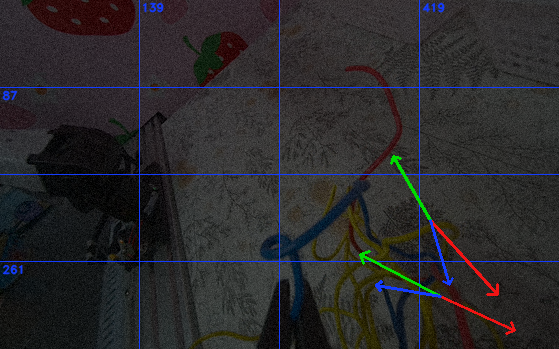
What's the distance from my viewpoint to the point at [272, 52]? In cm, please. I'd say 51.8 centimeters.
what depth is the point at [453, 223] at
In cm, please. It's roughly 19.1 centimeters from the lens.
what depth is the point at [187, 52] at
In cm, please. Its depth is about 61.4 centimeters.
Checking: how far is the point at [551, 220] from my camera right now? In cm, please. 16.1 centimeters.
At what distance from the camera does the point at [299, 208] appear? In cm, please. Close to 27.6 centimeters.
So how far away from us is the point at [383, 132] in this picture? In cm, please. 26.8 centimeters.
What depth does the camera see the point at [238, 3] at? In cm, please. Estimated at 60.2 centimeters.
